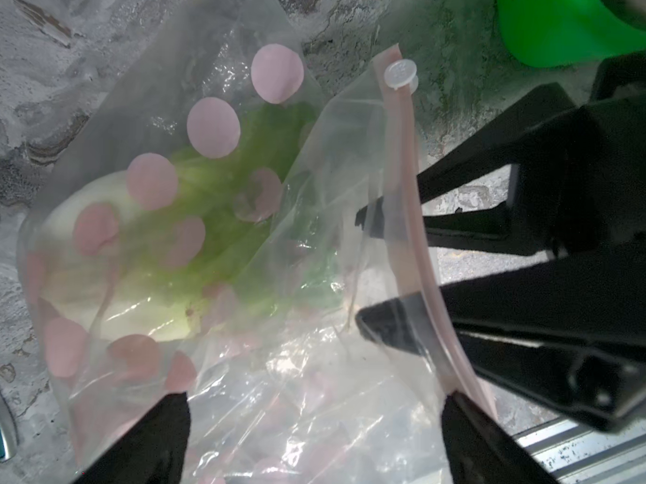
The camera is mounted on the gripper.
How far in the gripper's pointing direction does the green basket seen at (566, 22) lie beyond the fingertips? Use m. 0.146 meters
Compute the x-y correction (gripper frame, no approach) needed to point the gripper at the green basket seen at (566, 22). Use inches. 5.5 inches right and 4.3 inches up
